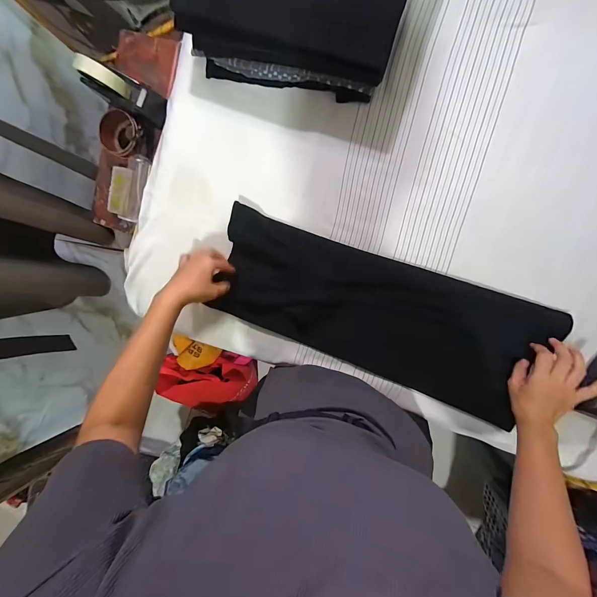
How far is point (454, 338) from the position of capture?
0.709 meters

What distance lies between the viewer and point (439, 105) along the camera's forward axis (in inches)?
19.61

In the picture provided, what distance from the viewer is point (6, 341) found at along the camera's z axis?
673mm

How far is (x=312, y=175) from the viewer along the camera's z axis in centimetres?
56.3

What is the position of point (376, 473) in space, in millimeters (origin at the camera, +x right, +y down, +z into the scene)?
(83, 185, 305)

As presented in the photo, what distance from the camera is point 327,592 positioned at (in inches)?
10.82

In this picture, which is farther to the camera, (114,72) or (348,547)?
(114,72)

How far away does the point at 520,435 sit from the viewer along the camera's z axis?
0.482 meters

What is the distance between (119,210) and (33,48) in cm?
38.7

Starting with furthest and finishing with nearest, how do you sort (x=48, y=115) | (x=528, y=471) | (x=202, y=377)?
(x=202, y=377) > (x=48, y=115) > (x=528, y=471)

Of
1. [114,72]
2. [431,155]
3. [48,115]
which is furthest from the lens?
[48,115]

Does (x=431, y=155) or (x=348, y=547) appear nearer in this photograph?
(x=348, y=547)

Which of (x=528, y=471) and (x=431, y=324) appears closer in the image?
(x=528, y=471)

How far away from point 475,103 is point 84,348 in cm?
110.4

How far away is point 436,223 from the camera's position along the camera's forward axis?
1.749 feet

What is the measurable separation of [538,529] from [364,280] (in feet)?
1.951

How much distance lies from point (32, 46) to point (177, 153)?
1.366ft

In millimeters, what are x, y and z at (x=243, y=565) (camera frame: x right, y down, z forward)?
(-51, 250, 271)

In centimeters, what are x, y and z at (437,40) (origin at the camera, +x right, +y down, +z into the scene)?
(23.1, -43.1, 48.2)

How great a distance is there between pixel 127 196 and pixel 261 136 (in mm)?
323

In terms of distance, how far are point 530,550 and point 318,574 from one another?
27.9cm

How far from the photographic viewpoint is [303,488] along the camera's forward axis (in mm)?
306

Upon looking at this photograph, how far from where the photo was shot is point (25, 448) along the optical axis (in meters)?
0.740
